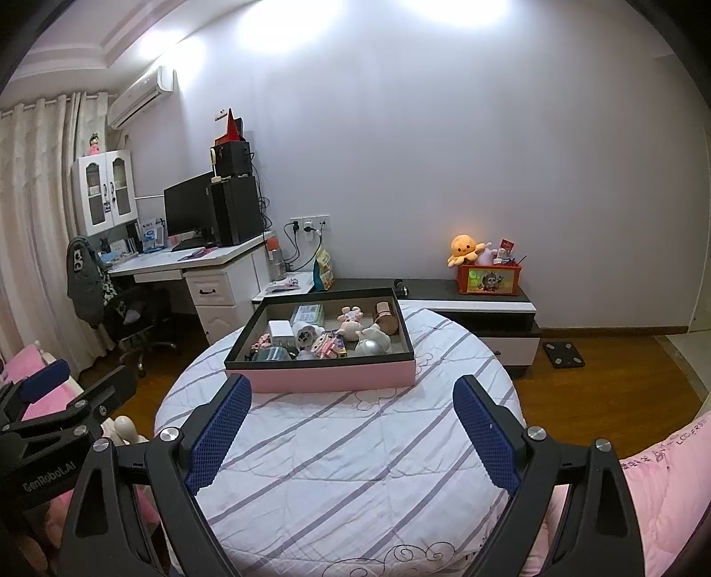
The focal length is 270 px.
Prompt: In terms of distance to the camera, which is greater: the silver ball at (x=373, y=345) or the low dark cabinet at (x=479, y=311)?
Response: The low dark cabinet

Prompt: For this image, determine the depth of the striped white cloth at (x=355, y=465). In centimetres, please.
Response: 26.7 cm

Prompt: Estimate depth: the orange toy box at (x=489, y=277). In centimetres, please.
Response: 125.5 cm

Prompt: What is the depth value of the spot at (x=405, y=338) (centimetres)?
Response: 41.4 cm

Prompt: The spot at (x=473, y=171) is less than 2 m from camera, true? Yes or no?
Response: Yes

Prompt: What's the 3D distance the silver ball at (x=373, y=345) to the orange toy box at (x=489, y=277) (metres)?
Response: 1.094 m

